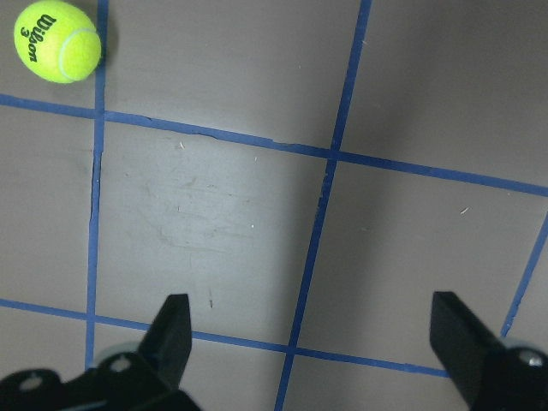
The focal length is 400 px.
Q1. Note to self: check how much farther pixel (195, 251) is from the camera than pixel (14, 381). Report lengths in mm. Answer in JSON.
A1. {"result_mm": 350}

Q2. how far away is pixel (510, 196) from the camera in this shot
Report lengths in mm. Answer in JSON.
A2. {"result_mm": 418}

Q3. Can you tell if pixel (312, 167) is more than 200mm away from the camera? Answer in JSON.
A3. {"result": true}

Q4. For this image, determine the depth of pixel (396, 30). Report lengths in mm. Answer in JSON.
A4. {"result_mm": 373}

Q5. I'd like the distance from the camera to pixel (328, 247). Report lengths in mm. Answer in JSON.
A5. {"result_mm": 438}

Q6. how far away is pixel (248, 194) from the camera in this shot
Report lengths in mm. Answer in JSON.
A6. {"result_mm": 422}

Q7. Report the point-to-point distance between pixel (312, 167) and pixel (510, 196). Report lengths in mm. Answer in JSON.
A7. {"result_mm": 210}

